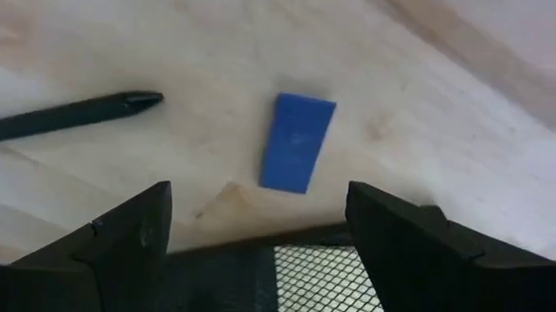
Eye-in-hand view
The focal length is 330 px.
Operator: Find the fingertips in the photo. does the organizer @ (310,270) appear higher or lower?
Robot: lower
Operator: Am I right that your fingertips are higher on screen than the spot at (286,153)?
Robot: no
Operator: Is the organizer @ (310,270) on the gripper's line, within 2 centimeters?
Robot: no
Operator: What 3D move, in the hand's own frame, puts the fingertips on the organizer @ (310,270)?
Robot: right: 2.4 centimeters, then down: 5.1 centimeters, then forward: 2.3 centimeters
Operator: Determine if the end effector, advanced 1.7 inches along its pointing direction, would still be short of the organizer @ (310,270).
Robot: no
